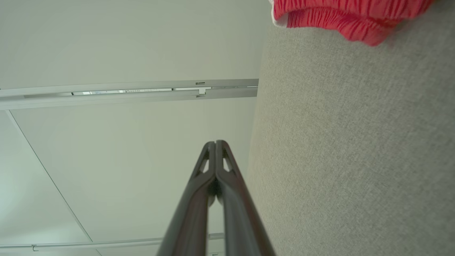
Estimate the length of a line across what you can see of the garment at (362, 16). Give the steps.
True size ≈ 10.0 cm
Opposite edges: (272, 16), (416, 16)
Size in the image = 416 - 272 = 144 px
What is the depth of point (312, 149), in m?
0.217
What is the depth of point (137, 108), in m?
0.773
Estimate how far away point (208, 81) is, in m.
0.743
